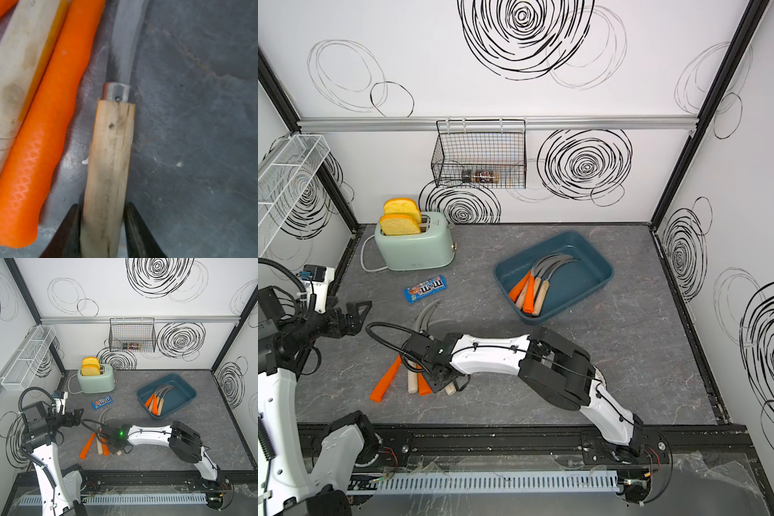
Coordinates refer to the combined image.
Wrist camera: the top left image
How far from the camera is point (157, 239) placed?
0.102 meters

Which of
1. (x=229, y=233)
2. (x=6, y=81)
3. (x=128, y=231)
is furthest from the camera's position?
(x=229, y=233)

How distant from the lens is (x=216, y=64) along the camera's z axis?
92 mm

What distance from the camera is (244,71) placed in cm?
9.4

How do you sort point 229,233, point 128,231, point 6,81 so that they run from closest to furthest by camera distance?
point 6,81
point 128,231
point 229,233

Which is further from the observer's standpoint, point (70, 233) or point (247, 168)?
point (247, 168)

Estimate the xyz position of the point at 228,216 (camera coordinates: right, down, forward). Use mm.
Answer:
(61, 52, 104)

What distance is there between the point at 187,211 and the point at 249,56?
0.301 ft

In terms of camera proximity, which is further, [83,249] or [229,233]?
[229,233]

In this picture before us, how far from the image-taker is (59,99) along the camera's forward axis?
0.238 feet

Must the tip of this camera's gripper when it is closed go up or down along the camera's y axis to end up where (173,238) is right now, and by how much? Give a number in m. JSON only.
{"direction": "down", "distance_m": 0.017}

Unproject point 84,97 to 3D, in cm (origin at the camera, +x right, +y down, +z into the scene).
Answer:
(-2.8, -1.9, 8.7)

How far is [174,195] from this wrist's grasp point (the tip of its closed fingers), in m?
0.047

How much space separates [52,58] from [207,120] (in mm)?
94

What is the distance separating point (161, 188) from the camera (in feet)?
0.322

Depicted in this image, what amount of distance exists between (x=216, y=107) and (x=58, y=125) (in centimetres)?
9.2

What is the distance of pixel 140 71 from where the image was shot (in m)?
0.088

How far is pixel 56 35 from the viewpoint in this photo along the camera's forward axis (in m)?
0.069

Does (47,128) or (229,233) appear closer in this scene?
(47,128)

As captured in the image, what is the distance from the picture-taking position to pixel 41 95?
2.75 inches

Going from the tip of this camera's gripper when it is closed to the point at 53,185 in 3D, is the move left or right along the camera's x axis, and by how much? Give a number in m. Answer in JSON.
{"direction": "left", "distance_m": 0.035}

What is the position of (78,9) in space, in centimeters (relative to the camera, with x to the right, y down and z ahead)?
(-2.6, -5.7, 7.0)

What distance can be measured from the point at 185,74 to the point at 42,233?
0.138 metres

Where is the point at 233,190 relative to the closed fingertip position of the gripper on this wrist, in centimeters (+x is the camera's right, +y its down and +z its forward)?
(8.0, -1.5, 0.9)

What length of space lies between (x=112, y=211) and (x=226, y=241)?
8.2 cm

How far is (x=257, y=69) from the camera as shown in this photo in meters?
0.094
